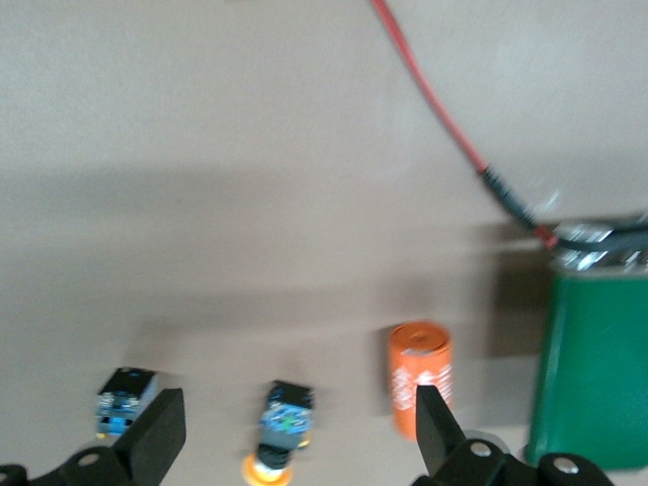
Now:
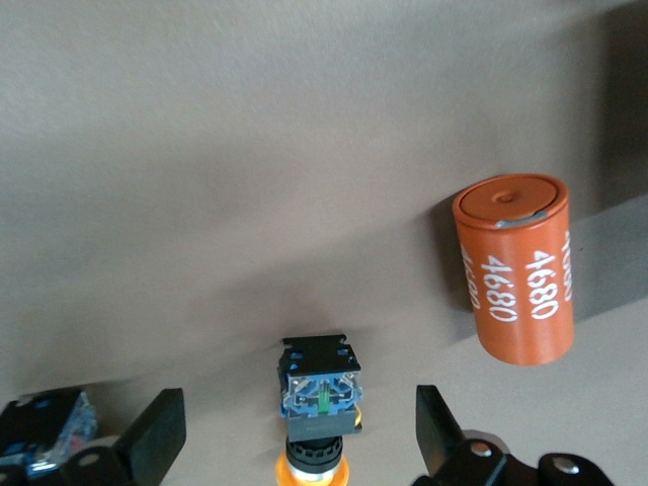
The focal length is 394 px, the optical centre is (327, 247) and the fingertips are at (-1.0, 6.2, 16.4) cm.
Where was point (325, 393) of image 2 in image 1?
[290, 418]
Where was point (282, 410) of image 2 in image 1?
[261, 422]
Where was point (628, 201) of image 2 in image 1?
[509, 357]
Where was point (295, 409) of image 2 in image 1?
[269, 422]
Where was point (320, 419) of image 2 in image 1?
[282, 433]
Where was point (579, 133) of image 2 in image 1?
[478, 310]
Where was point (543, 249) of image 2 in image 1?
[428, 371]
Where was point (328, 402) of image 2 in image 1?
[290, 424]
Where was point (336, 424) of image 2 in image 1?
[290, 440]
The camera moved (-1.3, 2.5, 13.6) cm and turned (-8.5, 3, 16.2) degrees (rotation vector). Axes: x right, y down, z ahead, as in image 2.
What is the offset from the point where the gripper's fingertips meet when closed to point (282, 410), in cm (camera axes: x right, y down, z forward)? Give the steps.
Same point in image 1: (261, 422)
Lens distortion: small
Corrected for the turn = (261, 422) rotated by (8.5, -3, -16.2) degrees = (285, 371)
Parallax in y = 371 - 410 = -39 px
Pixels from centre = 371 - 247 = 124 px
Depth = (focal length * move down - pixels from centre * move ahead) / parallax = (394 * 2.5 - 124 * 13.6) / (-39) = (985 - 1686.4) / (-39) = -701.4 / (-39) = 18.0 cm
Right of the camera = (x - centre x) * depth / focal length = (282 - 327) * 18.0 / 394 = -2.1 cm
Down from the camera = (y - centre y) * depth / focal length = (410 - 247) * 18.0 / 394 = 7.4 cm
Offset = (right, down, depth) - fingertips = (-2.1, 7.4, 18.0) - (-1.0, 6.2, 16.4) = (-1.1, 1.2, 1.6) cm
If I closed now, would that point be between the fingertips? no
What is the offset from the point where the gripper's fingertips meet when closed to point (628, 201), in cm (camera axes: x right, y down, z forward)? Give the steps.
Same point in image 1: (509, 357)
Lens distortion: small
Corrected for the turn = (509, 357) rotated by (8.5, -3, -16.2) degrees = (496, 246)
Parallax in x = 496 - 628 = -132 px
Pixels from centre = 496 - 327 = 169 px
Depth = (focal length * move right - pixels from centre * move ahead) / parallax = (394 * (-1.3) - 169 * 13.6) / (-132) = (-512.2 - 2298.4) / (-132) = -2810.6 / (-132) = 21.3 cm
Right of the camera: about 16.5 cm
Down from the camera: about -2.5 cm
Offset = (right, down, depth) - fingertips = (16.5, -2.5, 21.3) - (-1.0, 6.2, 16.4) = (17.5, -8.7, 4.9) cm
If I closed now, would that point be between the fingertips? no
